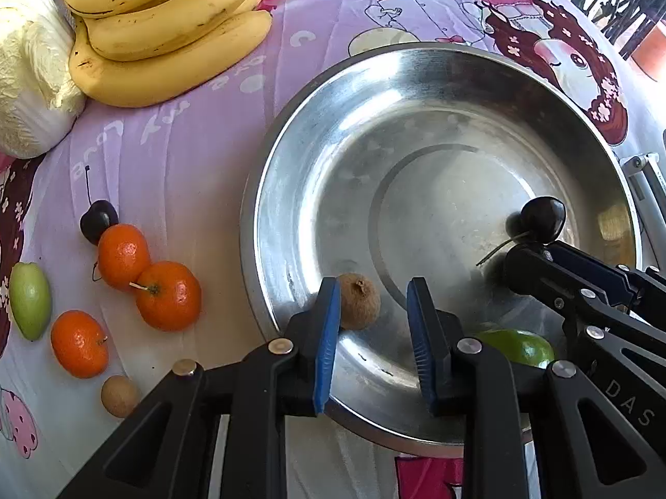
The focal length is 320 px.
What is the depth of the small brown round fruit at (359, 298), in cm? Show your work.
Actual size ≈ 2.6 cm
Edge pixels: (358, 273), (361, 329)
Apparent size = sqrt((361 - 358)^2 + (329 - 273)^2) = 56 px
Distance from the camera = focal length * actual size / apparent size = 320 * 2.6 / 56 = 14.9 cm
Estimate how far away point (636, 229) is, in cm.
15.2
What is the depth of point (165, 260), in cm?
15.0
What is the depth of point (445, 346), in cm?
7.9
